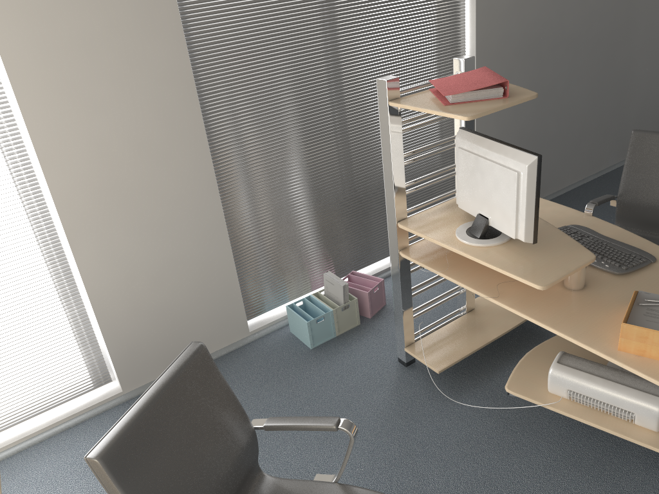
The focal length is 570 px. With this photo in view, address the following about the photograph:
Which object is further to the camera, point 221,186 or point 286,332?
point 286,332

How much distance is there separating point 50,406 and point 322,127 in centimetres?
217

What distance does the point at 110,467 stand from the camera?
1417 mm

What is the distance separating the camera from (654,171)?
300 cm

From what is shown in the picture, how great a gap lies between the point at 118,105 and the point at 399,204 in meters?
1.40

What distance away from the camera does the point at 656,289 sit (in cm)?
228

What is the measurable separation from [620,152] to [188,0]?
424cm

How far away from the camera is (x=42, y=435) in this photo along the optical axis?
2974 mm

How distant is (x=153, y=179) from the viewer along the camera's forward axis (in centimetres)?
289

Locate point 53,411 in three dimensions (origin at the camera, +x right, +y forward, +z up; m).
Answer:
(-1.50, 3.09, -0.89)

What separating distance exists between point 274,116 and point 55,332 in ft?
5.38

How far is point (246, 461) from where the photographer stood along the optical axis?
1.85 meters

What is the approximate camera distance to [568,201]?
4.79 m

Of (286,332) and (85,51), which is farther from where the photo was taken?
(286,332)

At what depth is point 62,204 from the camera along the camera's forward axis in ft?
8.79

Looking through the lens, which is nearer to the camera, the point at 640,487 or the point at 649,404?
the point at 649,404

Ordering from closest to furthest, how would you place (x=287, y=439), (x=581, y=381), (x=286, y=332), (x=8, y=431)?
(x=581, y=381) → (x=287, y=439) → (x=8, y=431) → (x=286, y=332)

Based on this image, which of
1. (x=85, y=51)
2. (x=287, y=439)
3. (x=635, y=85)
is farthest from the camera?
(x=635, y=85)

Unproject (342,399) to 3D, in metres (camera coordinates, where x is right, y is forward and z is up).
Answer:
(0.07, 2.99, -0.80)

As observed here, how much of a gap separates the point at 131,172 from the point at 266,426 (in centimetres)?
155

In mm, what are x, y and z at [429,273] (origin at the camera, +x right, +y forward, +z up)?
(704, 4016, -188)

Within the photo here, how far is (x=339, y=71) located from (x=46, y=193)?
175 cm

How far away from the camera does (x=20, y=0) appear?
234 cm
